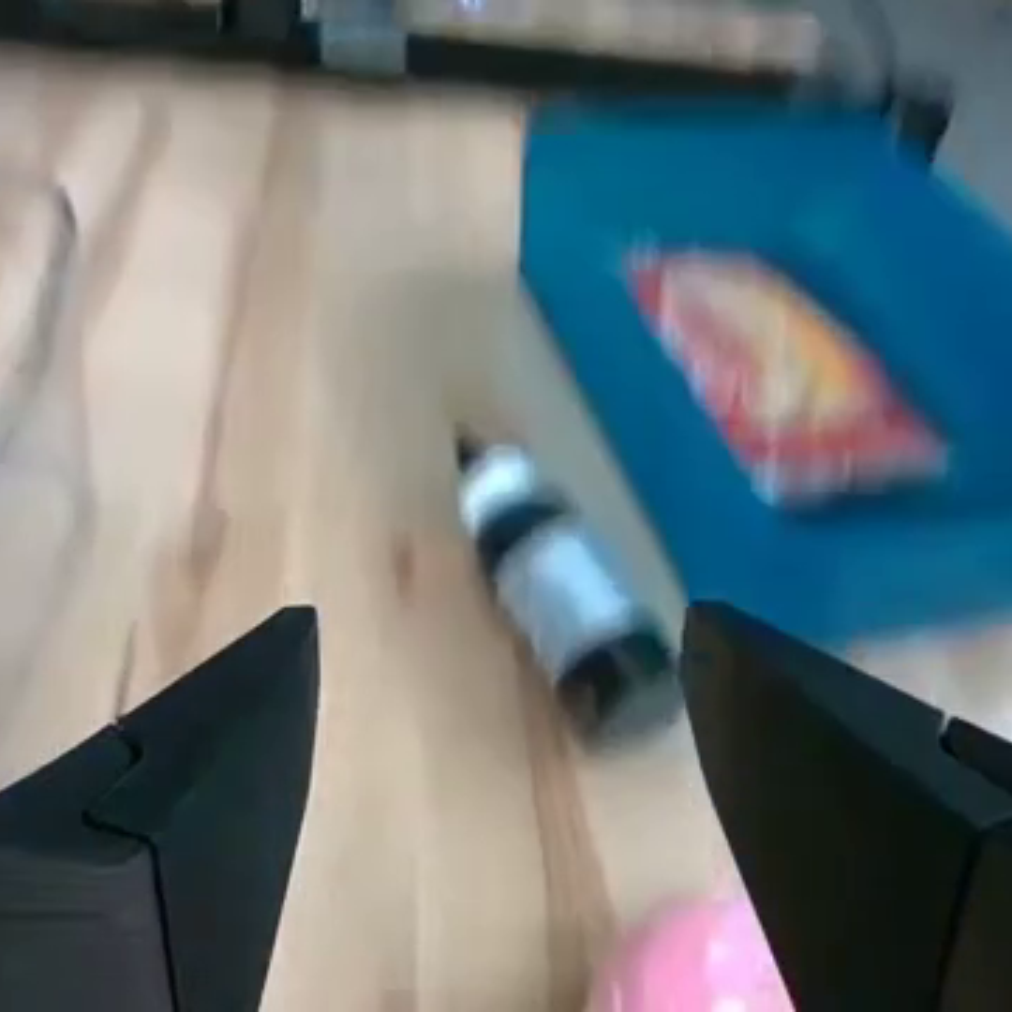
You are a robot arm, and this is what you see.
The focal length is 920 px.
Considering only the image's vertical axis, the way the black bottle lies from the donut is up.
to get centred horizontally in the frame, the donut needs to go left.
